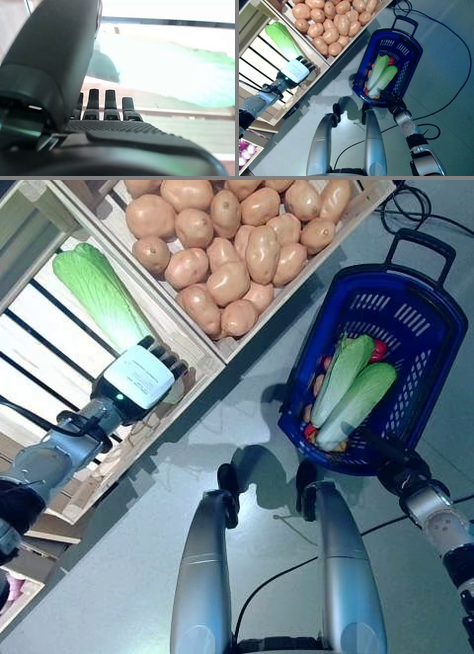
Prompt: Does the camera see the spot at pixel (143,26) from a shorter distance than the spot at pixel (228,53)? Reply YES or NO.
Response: YES

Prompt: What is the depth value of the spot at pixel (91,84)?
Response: 27.6 cm

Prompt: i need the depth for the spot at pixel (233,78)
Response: 22.7 cm

